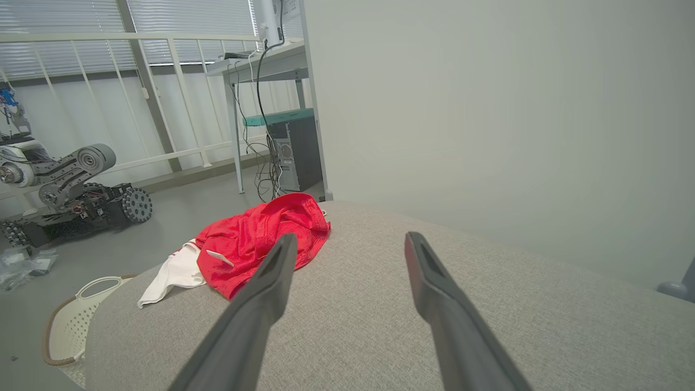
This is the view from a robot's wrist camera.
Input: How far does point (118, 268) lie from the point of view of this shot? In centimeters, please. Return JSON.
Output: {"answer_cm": 118}
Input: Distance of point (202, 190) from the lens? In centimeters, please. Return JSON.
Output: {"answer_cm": 204}
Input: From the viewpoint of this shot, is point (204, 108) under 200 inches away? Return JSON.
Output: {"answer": true}
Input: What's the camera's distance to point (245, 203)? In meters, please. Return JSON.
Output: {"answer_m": 1.69}
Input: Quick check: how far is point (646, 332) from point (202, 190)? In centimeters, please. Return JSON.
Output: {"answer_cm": 231}
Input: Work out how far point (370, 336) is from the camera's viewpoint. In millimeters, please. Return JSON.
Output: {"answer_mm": 247}
